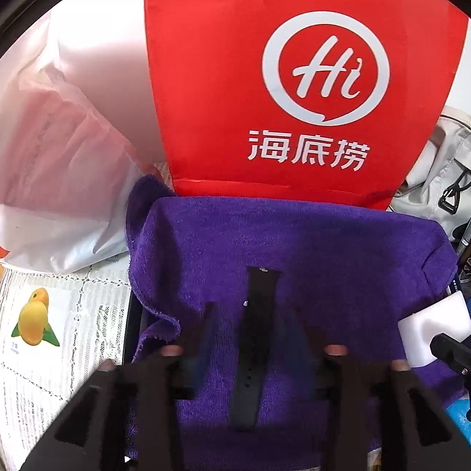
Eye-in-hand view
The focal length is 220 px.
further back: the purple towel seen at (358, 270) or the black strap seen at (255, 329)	The purple towel
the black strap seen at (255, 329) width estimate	2.3 centimeters
